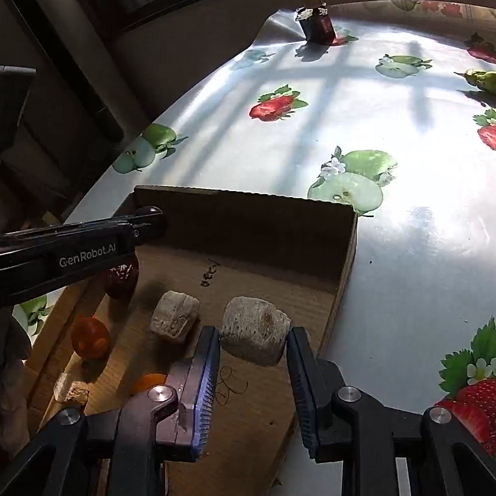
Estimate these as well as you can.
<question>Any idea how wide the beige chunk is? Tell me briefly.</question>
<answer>About 0.027 metres, judging by the image.</answer>
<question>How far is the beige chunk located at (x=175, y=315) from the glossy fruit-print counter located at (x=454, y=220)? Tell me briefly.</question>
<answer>About 0.201 metres.</answer>
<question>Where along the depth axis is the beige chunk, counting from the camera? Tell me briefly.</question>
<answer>Roughly 0.183 metres.</answer>
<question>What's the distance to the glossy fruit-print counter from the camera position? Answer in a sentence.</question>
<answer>The camera is 0.181 metres from the glossy fruit-print counter.</answer>
